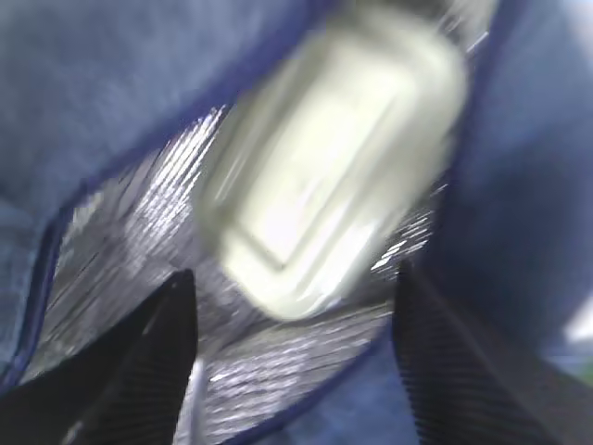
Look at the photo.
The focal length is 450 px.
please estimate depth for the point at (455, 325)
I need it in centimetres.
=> 8.8 centimetres.
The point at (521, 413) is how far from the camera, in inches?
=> 2.4 inches.
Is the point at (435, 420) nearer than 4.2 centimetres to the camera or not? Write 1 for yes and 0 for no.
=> 0
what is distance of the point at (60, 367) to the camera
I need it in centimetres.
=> 7.6 centimetres.
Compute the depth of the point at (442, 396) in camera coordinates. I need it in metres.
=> 0.088 metres.
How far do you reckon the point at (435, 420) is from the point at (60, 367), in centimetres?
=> 7.1 centimetres.
